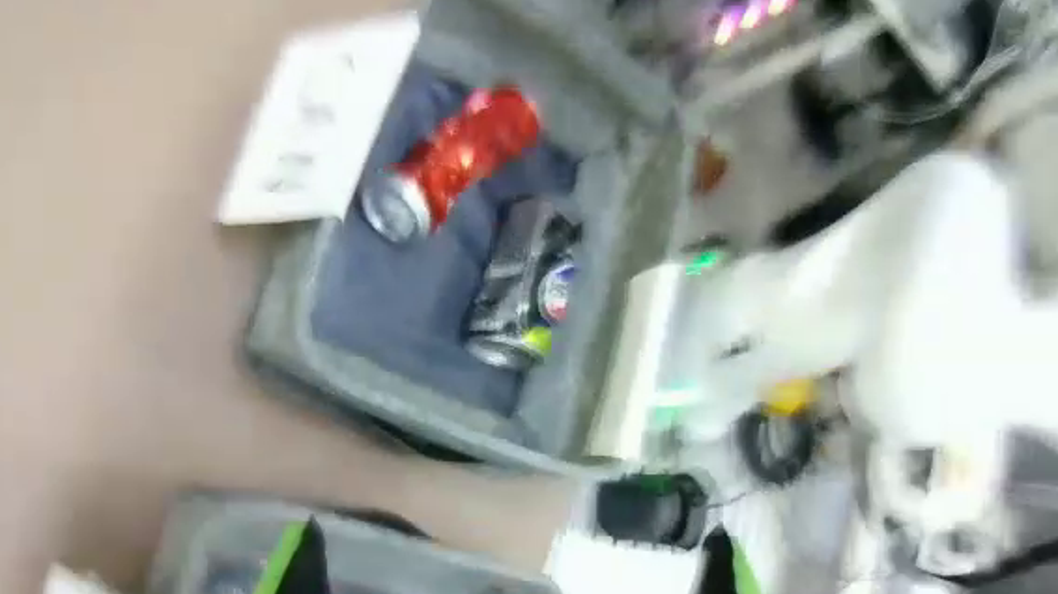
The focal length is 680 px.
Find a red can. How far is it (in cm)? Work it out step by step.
Position in the image: (447, 157)
Endpoints: (429, 137), (470, 186)
Size in the image = √((470 - 429)² + (186 - 137)²) = 64 px
Physical size ≈ 4.1 cm
Depth = focal length × physical size / size in the image = 680 × 4.1 / 64 = 43.6 cm
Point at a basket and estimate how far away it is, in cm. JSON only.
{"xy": [404, 421], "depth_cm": 33.0}
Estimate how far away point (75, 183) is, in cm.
34.1
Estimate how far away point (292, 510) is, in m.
0.294
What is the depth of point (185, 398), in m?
0.368
